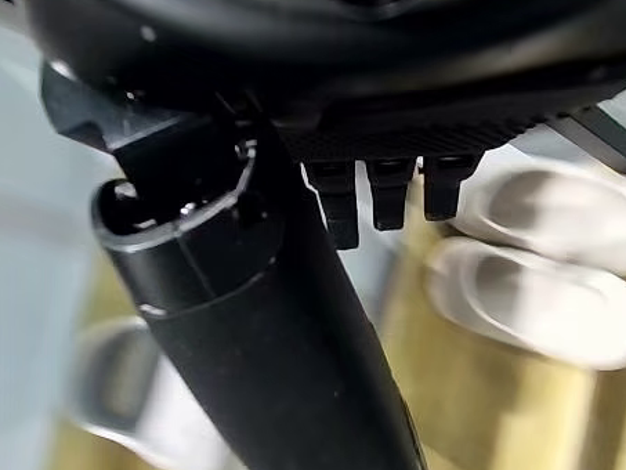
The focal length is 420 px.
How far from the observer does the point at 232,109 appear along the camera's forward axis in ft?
0.19

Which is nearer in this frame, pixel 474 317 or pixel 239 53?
pixel 239 53

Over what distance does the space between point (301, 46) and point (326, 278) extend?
35mm

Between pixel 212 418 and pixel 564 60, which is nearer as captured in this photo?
pixel 564 60

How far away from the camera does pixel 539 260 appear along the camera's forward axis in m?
0.40

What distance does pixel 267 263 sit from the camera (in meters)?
0.06

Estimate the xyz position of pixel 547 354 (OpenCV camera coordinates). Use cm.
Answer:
(22.8, 11.6, 38.7)

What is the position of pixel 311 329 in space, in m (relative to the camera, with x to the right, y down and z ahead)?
(0.000, 0.015, 0.067)

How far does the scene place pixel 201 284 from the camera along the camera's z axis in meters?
0.06

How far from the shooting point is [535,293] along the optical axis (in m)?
0.40

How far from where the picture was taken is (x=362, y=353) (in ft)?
0.24

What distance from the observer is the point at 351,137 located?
0.07m

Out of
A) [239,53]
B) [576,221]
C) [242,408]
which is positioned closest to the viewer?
[239,53]

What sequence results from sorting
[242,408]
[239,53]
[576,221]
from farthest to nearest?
[576,221]
[242,408]
[239,53]

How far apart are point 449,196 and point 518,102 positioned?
0.260 ft

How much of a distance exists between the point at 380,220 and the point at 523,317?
0.33 metres

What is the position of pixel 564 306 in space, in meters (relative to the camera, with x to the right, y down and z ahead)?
(0.234, 0.066, 0.373)

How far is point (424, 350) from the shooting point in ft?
1.85

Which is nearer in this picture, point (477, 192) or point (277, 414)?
point (277, 414)

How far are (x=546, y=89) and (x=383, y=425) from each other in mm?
64

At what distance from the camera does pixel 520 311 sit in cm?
40.6

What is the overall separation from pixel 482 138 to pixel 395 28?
0.03 metres

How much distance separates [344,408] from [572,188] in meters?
0.40
